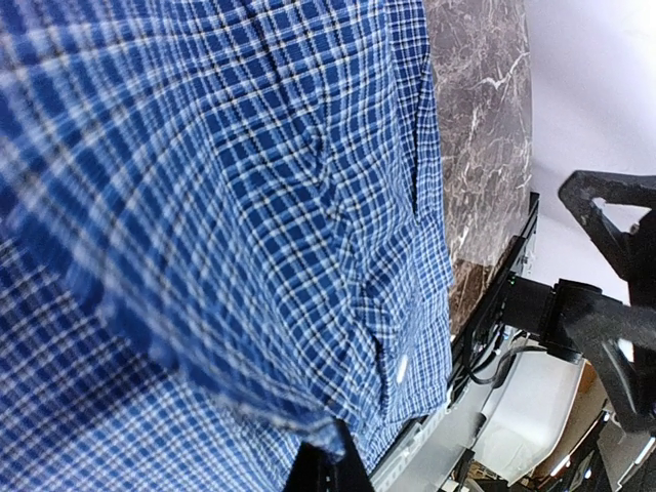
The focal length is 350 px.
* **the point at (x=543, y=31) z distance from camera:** 33.6 cm
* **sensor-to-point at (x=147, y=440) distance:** 9.6 cm
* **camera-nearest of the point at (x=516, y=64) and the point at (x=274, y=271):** The point at (x=274, y=271)
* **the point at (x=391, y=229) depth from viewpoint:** 15.6 cm
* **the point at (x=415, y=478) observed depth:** 38.8 cm
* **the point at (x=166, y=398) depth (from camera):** 9.7 cm
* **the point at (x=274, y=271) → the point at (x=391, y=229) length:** 6.4 cm
